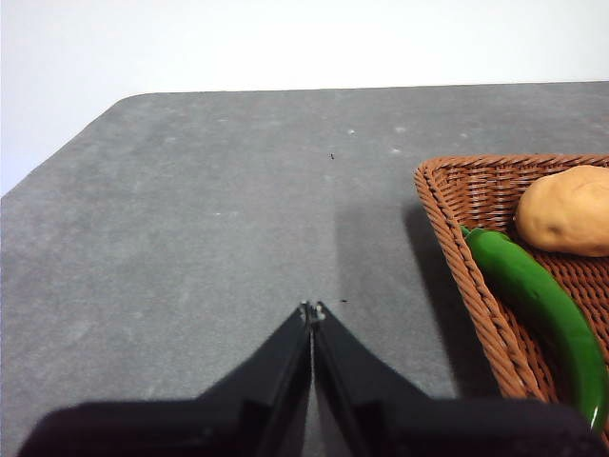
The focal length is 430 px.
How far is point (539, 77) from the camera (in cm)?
75.7
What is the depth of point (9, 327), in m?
0.293
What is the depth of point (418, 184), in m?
0.320
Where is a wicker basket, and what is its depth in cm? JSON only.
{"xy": [474, 190], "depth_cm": 35.5}
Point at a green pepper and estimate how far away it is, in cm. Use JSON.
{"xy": [525, 286], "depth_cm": 25.6}
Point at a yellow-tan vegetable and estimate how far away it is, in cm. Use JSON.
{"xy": [563, 208], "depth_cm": 29.3}
